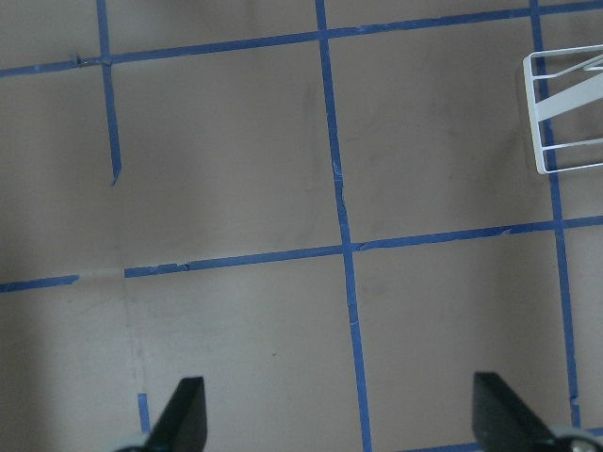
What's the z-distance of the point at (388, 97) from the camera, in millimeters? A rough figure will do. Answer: 487 millimetres
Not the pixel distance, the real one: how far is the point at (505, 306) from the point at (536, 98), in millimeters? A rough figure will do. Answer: 235 millimetres
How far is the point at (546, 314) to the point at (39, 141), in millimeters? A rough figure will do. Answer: 601 millimetres
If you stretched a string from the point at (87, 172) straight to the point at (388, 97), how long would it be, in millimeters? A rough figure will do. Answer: 346 millimetres
